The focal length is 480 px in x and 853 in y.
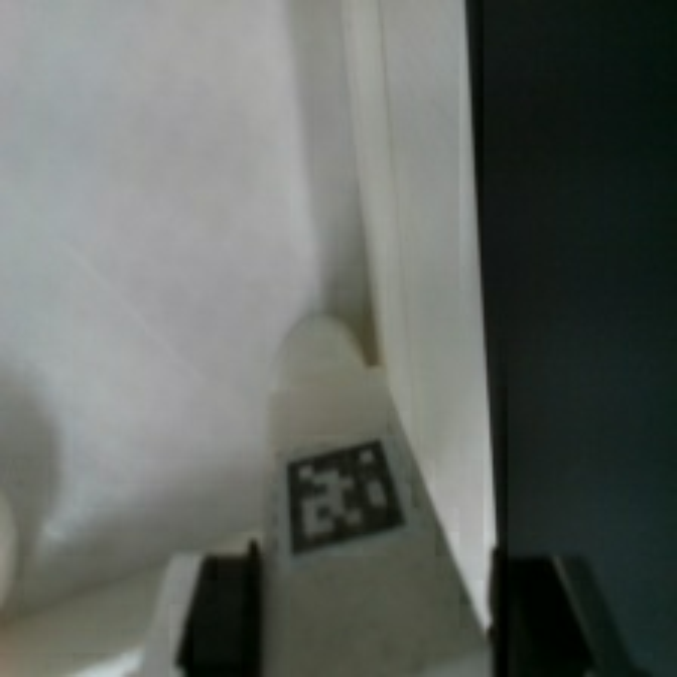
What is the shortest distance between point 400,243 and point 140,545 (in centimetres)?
9.8

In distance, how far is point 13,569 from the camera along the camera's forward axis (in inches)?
5.64

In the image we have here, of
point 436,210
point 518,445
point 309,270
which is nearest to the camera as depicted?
point 436,210

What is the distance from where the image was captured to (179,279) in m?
0.140

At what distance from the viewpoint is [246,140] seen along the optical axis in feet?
0.445

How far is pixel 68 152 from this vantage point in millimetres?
131

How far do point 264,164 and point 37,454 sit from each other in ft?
0.274

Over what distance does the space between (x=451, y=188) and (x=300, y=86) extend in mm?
46

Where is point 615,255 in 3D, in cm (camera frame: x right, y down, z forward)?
(9.0, -1.5, 15.8)

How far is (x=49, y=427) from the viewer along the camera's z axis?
142mm

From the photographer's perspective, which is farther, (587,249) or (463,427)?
(587,249)

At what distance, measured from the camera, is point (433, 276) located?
121 millimetres

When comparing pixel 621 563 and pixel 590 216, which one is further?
pixel 621 563

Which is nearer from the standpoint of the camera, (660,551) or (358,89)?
(358,89)

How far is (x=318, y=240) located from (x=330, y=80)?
2.6 centimetres

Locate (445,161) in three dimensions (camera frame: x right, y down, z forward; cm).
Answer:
(2.5, -2.4, 11.7)

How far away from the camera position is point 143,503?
0.488 ft

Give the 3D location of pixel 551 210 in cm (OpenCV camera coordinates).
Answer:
(6.7, -2.2, 15.3)

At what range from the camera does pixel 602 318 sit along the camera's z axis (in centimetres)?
16.1

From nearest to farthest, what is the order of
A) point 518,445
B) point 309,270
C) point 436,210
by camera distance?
point 436,210 < point 309,270 < point 518,445

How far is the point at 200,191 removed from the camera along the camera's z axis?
5.37 inches

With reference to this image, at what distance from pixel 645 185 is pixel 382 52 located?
10.1cm

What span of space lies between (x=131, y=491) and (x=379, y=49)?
4.12 inches
